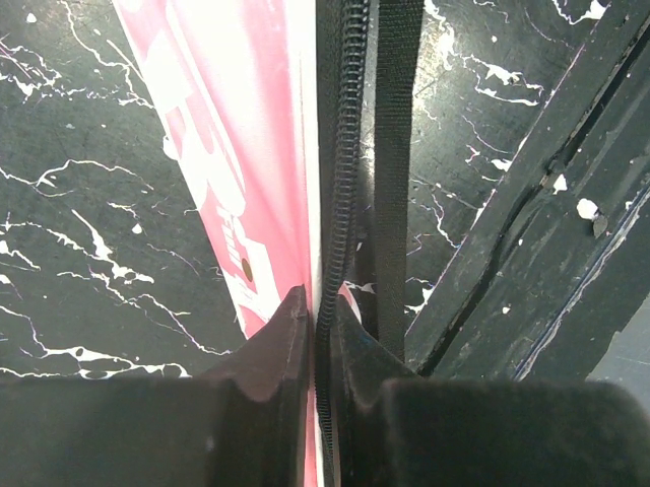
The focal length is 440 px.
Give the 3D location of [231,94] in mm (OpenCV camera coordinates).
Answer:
(-53, -83, 247)

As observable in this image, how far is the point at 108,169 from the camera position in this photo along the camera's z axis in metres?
0.263

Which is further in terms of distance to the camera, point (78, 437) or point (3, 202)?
point (3, 202)

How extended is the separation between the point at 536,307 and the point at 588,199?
86mm

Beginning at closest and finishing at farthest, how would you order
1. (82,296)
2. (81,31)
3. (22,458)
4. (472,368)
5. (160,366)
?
(22,458) < (81,31) < (82,296) < (160,366) < (472,368)

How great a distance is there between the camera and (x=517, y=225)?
309 mm

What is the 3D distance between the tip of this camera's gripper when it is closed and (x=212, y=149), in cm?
14.7

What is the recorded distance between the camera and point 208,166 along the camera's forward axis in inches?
10.38

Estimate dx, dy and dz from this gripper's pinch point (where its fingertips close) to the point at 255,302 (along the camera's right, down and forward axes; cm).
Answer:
(-4.4, 2.0, 14.2)

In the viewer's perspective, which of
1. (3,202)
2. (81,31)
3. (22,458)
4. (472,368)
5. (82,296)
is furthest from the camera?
(472,368)

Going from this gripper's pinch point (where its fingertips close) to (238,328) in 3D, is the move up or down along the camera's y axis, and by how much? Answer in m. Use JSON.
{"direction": "down", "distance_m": 0.039}

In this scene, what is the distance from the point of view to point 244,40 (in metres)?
0.242

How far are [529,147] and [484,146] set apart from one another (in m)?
0.032

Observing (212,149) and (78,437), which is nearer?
(78,437)

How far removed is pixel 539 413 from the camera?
0.031 m

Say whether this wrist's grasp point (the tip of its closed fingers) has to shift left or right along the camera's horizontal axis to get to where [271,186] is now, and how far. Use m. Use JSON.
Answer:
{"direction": "left", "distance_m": 0.029}

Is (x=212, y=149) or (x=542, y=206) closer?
(x=212, y=149)

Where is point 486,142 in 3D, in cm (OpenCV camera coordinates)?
(10.5, -6.5, 28.5)

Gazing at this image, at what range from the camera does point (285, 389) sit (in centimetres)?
7.1

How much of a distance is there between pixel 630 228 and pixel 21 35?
40.4 cm

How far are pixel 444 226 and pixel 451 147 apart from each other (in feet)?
0.172

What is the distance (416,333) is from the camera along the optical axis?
1.060ft

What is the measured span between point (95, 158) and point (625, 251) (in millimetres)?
364

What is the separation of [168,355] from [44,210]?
0.397ft

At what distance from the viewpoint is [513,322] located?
0.329 metres

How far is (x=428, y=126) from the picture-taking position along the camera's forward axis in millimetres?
277

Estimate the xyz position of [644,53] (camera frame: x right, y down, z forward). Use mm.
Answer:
(206, -123, 282)
